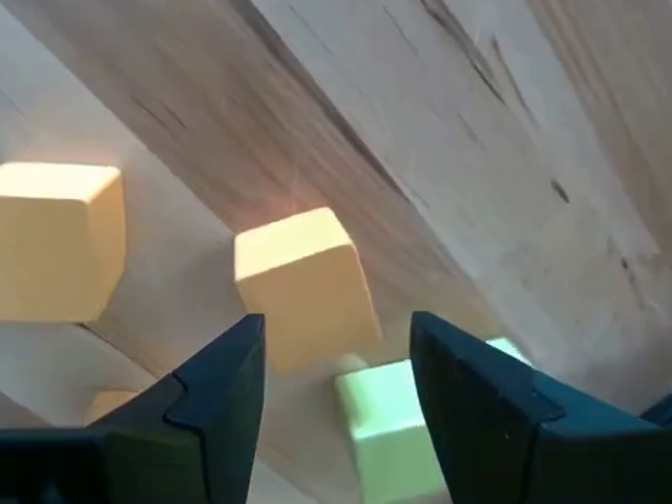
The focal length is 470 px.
**State how much farther from the camera the spot at [93, 370] is than the spot at [241, 337]. (Unit: centimeters)**
4.9

**Is the spot at [159, 125] more in the foreground than the spot at [159, 387]?**
nope

**I want to know how far the spot at [588, 232] is from the camera. (Unit: centimeters)**
15.4

**The spot at [464, 172] is less than 8cm from camera, true?**
nope

**What's the straight distance from the spot at [464, 172] over to the spot at [159, 125] (centimeters)?**
8.6

**please estimate depth for the spot at [437, 146]
(Unit: centimeters)**
13.4

